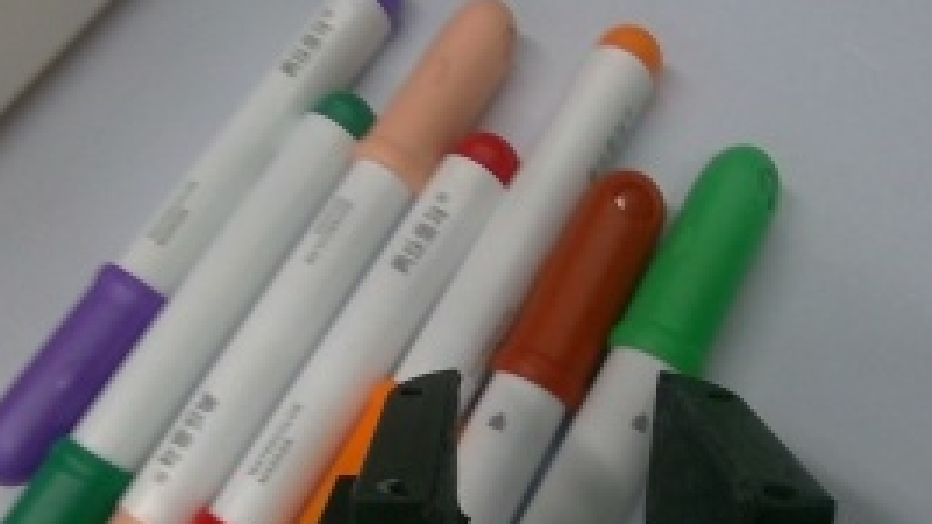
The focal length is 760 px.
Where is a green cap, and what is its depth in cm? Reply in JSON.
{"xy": [710, 246], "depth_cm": 13.7}
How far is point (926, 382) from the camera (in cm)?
13.6
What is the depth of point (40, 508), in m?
0.14
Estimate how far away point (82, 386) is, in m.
0.15
